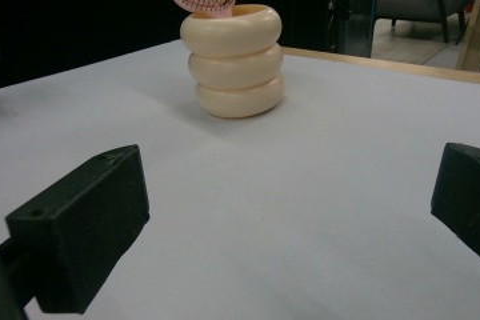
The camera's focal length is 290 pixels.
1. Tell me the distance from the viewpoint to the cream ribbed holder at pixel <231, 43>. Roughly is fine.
About 26 centimeters.
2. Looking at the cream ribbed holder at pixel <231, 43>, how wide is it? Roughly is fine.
Approximately 10 centimeters.
